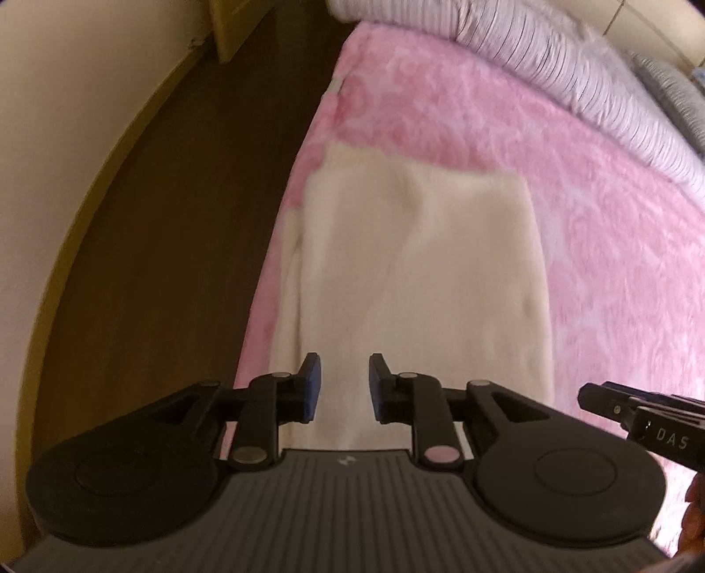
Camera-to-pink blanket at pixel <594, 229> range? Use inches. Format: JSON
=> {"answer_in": 14.8}
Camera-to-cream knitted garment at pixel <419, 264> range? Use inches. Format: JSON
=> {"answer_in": 10.2}
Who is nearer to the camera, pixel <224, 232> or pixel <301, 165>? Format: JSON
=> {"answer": "pixel <301, 165>"}
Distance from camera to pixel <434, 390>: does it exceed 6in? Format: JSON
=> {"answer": false}
